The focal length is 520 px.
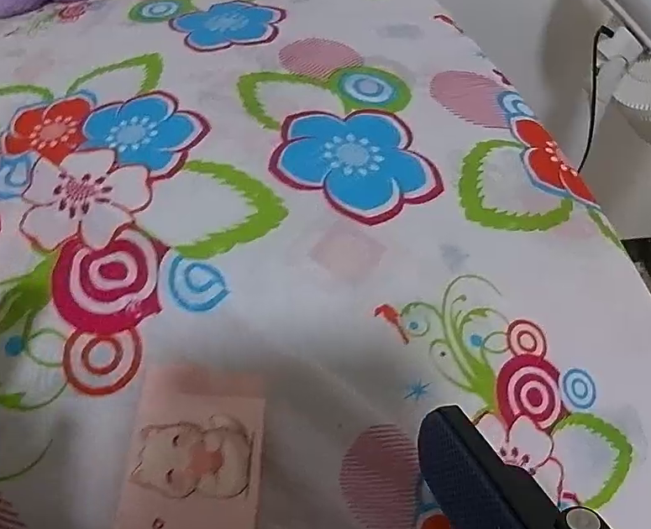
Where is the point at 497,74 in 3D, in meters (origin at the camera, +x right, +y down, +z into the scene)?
(0.121, -0.124, 0.319)

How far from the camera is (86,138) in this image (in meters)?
0.24

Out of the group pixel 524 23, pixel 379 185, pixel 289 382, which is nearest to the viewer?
pixel 289 382

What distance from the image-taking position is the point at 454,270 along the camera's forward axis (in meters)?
0.20

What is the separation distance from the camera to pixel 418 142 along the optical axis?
25.7 cm

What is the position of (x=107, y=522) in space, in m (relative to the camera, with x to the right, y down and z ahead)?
(-0.061, 0.078, 0.130)

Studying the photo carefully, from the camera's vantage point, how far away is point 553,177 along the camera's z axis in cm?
25.0

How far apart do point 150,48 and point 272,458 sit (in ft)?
0.92

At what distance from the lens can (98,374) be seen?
0.16 meters

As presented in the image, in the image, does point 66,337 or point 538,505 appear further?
point 66,337

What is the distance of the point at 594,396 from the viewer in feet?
0.56

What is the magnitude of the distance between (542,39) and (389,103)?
54.3 cm

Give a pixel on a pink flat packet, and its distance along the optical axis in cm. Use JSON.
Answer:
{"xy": [190, 510], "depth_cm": 12.9}

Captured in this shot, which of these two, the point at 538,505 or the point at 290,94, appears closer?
the point at 538,505

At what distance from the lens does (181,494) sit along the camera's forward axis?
0.13 meters

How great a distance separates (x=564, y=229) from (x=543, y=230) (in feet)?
0.04

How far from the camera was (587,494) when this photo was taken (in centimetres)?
14.8

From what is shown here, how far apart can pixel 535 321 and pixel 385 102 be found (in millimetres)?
149
